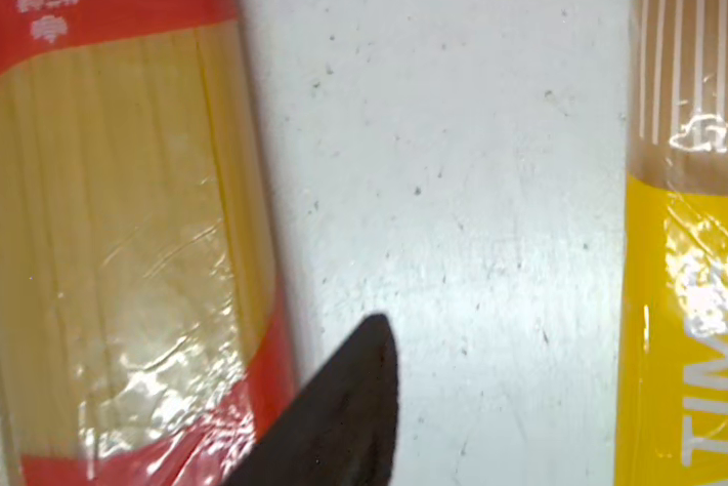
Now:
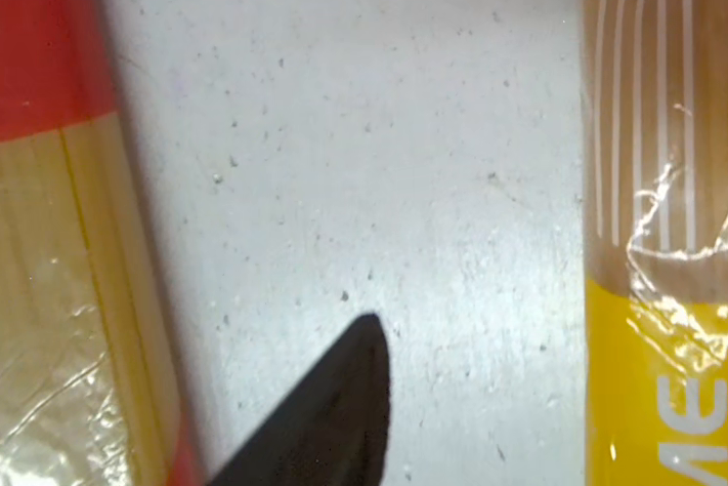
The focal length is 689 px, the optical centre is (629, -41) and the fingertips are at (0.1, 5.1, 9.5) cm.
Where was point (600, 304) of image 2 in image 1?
[639, 195]
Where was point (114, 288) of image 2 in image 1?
[230, 166]
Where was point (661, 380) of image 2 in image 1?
[690, 263]
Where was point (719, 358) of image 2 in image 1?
out of view
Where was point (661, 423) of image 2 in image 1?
[689, 300]
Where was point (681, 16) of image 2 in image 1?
out of view
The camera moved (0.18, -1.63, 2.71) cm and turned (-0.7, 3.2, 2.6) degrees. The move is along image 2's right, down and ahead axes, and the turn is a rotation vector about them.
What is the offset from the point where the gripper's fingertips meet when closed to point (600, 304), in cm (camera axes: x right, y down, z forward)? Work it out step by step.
Match in image 1: (639, 195)
Lens distortion: small
Corrected for the turn = (639, 195) rotated by (0.7, -3.2, -2.6) degrees = (611, 186)
Disparity in y = 186 - 304 = -118 px
Pixels from centre = 186 - (-41) = 227 px
Depth = (focal length * move down - pixels from centre * move ahead) / disparity = (689 * (-1.63) - 227 * 2.71) / (-118) = (-1123.07 - 615.17) / (-118) = -1738.24 / (-118) = 14.7 cm
Right of the camera ≈ -0.6 cm
Down from the camera ≈ 6.9 cm
Offset = (right, down, depth) - fingertips = (-0.6, 6.9, 14.7) - (0.1, 5.1, 9.5) = (-0.7, 1.8, 5.2) cm
Between the fingers? no
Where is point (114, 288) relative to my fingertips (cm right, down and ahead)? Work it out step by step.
Match in image 1: (230, 166)
Lens distortion: small
Corrected for the turn = (230, 166) rotated by (0.7, -3.2, -2.6) degrees = (189, 183)
Disparity in y = 183 - 288 = -105 px
Pixels from centre = 183 - (-41) = 224 px
Depth = (focal length * move down - pixels from centre * move ahead) / disparity = (689 * (-1.63) - 224 * 2.71) / (-105) = (-1123.07 - 607.04) / (-105) = -1730.11 / (-105) = 16.5 cm
Right of the camera ≈ -12.4 cm
Down from the camera ≈ 7.4 cm
Offset = (right, down, depth) - fingertips = (-12.4, 7.4, 16.5) - (0.1, 5.1, 9.5) = (-12.5, 2.3, 7.0) cm
Between the fingers? no
